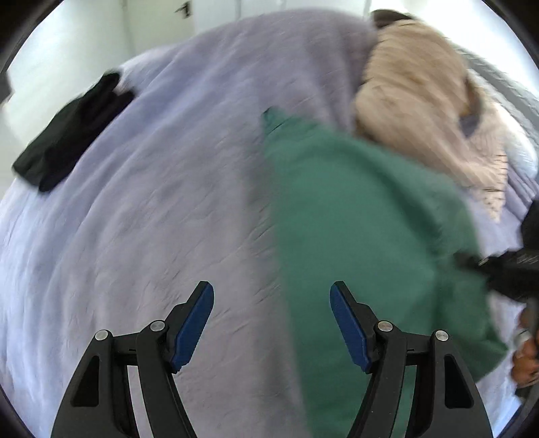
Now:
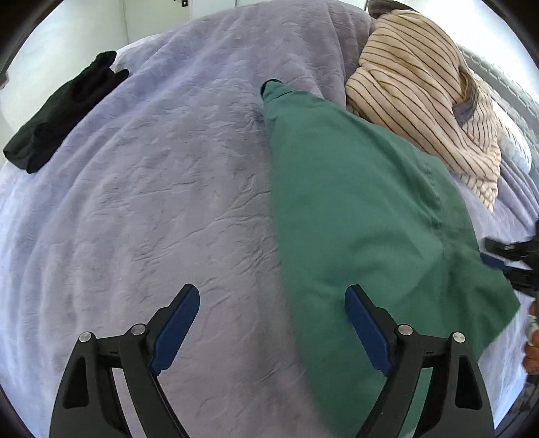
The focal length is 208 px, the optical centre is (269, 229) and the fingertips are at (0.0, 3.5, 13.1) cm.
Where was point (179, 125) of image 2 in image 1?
[190, 152]
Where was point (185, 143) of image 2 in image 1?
[198, 172]
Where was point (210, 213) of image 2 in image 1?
[227, 245]
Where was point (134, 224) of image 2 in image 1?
[153, 256]
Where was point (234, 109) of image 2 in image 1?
[244, 134]
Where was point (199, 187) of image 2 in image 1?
[215, 219]
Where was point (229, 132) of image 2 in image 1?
[242, 159]
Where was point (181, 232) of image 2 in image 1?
[199, 264]
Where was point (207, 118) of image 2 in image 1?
[218, 144]
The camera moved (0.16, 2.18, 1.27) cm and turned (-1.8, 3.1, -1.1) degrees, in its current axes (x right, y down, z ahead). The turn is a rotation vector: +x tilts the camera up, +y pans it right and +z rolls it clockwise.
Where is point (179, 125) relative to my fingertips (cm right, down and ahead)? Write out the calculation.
Same point in image 1: (190, 152)
Lens distortion: too large to triangulate
Depth by eye ≈ 22.0 cm
Right of the camera ≈ -11.4 cm
Down from the camera ≈ -13.1 cm
Offset = (right, down, depth) − fingertips = (-11.4, -13.1, 22.0) − (0.0, 3.5, 13.1) = (-11.4, -16.6, 8.9) cm
Would closing now pinch that exact spot? no
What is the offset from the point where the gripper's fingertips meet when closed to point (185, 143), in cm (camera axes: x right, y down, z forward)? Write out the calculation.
Same point in image 1: (198, 172)
Lens distortion: too large to triangulate
Depth by eye ≈ 20.9 cm
Right of the camera ≈ -9.7 cm
Down from the camera ≈ -9.9 cm
Offset = (right, down, depth) − fingertips = (-9.7, -9.9, 20.9) − (0.0, 3.5, 13.1) = (-9.7, -13.4, 7.8) cm
Would closing now pinch that exact spot? no
